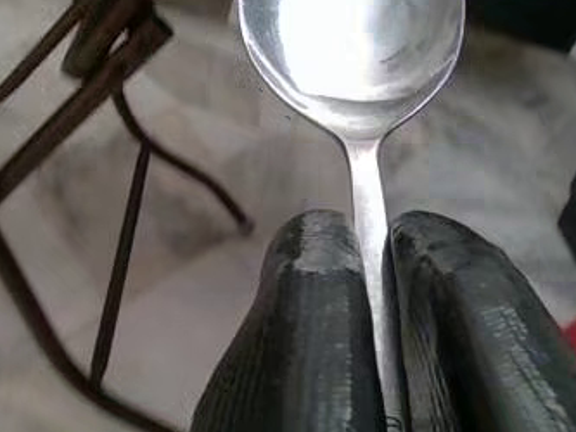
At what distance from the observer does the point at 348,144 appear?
122 mm

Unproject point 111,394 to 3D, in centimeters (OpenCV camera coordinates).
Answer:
(-20.1, 20.4, 80.5)

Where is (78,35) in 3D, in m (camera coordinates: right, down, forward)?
(-0.195, -0.168, 0.643)

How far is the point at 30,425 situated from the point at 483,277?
0.793m

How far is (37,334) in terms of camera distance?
2.320 ft

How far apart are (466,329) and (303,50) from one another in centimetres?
7.1

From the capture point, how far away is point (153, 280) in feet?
3.045

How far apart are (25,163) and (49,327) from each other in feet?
0.588

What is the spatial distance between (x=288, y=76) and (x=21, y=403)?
757 millimetres

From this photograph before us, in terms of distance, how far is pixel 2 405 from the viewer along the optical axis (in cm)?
77.3

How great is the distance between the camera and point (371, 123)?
0.123 metres

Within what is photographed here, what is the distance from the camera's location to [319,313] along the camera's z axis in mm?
67

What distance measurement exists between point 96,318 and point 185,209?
0.238 m

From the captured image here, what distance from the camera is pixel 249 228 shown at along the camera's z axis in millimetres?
1072

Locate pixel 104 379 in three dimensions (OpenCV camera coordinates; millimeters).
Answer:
(-214, 191, 824)

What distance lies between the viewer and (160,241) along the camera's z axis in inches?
38.66

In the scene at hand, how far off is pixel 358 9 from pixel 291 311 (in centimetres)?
7.3

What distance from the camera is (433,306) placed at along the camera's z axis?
2.91 inches
